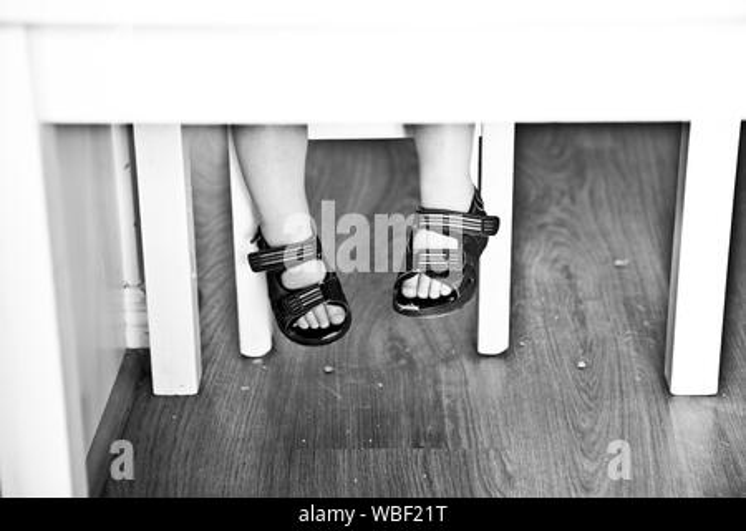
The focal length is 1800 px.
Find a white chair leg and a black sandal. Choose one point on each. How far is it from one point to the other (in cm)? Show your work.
White chair leg: pixel (700, 256), depth ≈ 153.1 cm
Black sandal: pixel (446, 259), depth ≈ 153.4 cm
Gap across the image ≈ 21.5 cm
Depth gap = 153.4 - 153.1 = 0.3 cm
Distance = √(gap across the image² + depth gap²) = √(21.5² + 0.3²) = 21.5 cm
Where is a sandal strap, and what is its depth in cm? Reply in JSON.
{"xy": [458, 223], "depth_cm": 151.4}
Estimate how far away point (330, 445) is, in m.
1.49
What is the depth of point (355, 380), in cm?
161.5
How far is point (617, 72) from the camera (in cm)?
113.4
